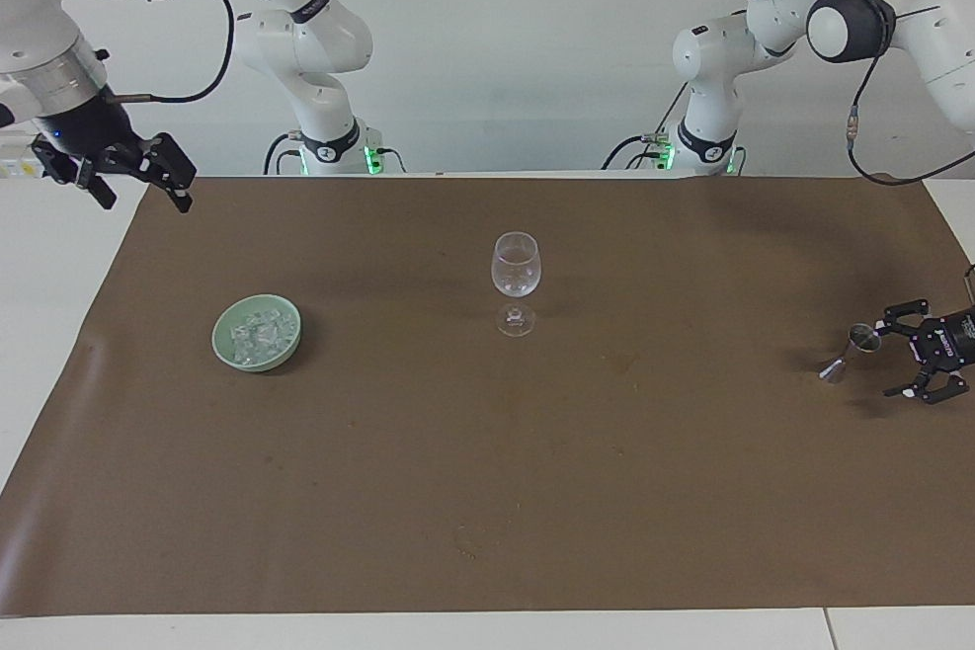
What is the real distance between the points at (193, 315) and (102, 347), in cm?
14.1
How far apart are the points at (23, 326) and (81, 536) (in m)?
0.409
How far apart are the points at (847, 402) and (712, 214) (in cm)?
42.5
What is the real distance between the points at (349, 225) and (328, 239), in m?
0.049
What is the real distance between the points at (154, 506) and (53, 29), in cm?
63.0
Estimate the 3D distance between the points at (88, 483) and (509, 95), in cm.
141.9
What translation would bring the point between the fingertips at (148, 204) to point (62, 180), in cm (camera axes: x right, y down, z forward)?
-6.5, -2.0, -4.7
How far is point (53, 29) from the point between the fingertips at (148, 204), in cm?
23.4
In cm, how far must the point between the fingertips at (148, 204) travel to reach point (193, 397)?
36.2
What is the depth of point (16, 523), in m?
0.831
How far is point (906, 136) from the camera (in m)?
2.014
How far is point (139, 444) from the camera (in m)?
0.904
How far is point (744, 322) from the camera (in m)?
1.045
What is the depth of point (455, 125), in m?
1.908
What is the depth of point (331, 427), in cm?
92.3
